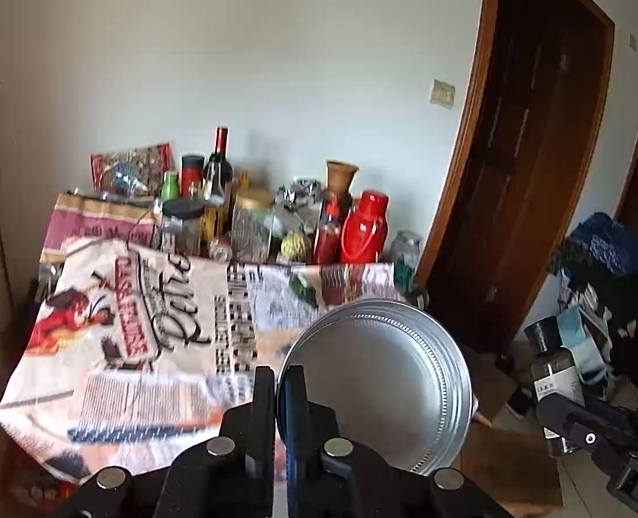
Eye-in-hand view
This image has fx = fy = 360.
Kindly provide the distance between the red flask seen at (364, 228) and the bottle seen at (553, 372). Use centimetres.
69.3 cm.
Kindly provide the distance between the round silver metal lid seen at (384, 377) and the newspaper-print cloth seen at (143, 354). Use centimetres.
50.4 cm.
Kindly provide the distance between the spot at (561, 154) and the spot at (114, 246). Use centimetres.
196.6 cm.
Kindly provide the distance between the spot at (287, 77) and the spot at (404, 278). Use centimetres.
74.2 cm.
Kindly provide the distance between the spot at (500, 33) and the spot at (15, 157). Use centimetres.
246.2 cm.
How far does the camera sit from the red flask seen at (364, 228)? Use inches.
33.0 in.
